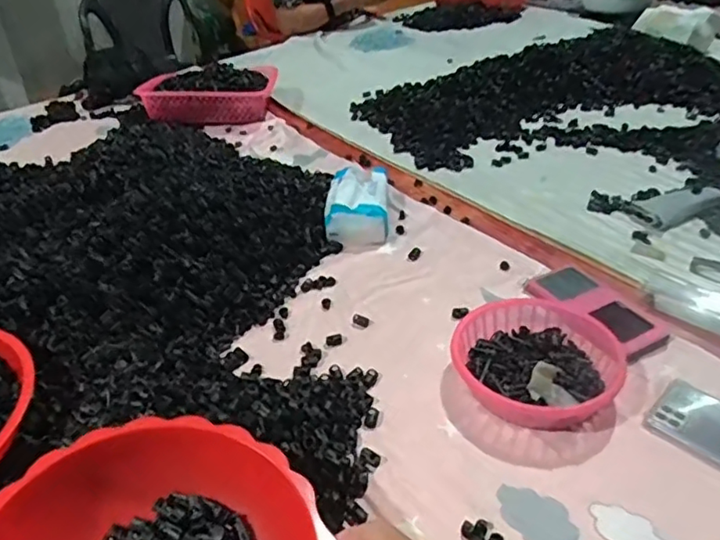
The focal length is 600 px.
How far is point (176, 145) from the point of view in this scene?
3.498 feet

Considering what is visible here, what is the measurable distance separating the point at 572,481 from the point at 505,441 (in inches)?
2.74

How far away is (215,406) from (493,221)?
1.740 ft

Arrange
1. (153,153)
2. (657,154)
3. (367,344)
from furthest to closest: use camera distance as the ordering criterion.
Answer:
(657,154) > (153,153) > (367,344)

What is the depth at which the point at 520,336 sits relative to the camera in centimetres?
70.7

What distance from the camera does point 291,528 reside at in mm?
438

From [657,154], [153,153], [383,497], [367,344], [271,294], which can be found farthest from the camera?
[657,154]

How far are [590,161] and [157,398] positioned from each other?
890 mm

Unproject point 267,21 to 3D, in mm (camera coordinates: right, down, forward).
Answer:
(-338, -903, 2176)

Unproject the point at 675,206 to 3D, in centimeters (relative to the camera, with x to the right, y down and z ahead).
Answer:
(48.1, -9.8, 94.8)

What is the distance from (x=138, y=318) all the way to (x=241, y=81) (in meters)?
0.817

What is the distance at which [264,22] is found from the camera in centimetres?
219.6

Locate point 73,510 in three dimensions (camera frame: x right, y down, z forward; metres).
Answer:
(-0.218, 0.184, 0.449)

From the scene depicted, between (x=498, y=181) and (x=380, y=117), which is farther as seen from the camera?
(x=380, y=117)

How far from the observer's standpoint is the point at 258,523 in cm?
46.1

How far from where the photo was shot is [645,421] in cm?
61.3

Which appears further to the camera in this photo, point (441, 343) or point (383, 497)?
point (441, 343)

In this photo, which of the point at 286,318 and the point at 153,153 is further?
the point at 153,153

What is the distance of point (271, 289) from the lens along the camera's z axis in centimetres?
79.6

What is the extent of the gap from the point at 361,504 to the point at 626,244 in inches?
22.17

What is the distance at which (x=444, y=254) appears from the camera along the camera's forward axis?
2.855ft

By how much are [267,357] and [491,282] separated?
314mm

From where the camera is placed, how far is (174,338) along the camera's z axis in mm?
689
